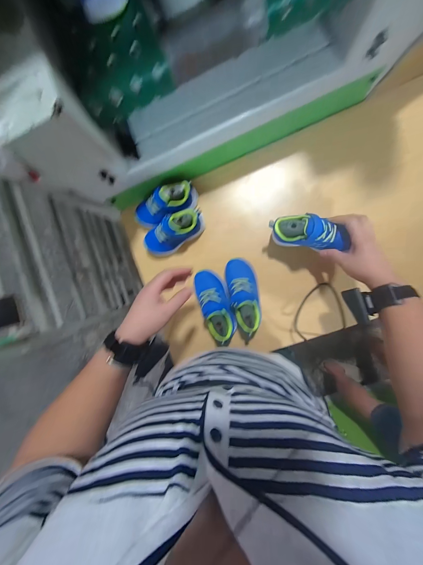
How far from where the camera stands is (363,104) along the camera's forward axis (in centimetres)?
47.9

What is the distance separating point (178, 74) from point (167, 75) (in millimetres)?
18

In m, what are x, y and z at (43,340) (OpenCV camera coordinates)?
(-1.116, 0.384, 1.440)

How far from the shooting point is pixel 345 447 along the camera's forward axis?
19.1cm

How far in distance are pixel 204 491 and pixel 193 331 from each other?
0.399 metres

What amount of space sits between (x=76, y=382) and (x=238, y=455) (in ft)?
0.858

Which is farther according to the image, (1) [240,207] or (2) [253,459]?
(1) [240,207]

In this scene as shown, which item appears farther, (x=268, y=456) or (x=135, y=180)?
(x=135, y=180)

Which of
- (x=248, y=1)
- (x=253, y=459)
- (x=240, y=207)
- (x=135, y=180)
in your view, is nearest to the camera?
(x=253, y=459)

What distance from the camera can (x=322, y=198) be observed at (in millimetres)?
515

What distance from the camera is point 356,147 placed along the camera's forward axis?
0.492 meters

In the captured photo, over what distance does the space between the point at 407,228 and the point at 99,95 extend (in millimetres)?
660

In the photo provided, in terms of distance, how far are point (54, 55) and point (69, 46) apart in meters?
0.040

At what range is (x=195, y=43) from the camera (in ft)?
0.976

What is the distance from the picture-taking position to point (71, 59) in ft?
1.058

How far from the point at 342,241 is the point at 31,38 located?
0.552 metres

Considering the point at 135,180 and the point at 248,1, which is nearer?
the point at 248,1

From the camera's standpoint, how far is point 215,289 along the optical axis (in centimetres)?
50.0

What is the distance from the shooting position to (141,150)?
1.406 ft

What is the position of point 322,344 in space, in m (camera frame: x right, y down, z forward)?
(0.633, 0.355, 1.237)

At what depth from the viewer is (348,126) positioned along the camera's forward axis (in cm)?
49.4

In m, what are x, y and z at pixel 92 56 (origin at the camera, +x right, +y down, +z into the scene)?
(-0.169, -0.321, 0.308)

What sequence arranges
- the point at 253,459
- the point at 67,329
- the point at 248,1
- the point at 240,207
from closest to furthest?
the point at 253,459 → the point at 248,1 → the point at 240,207 → the point at 67,329
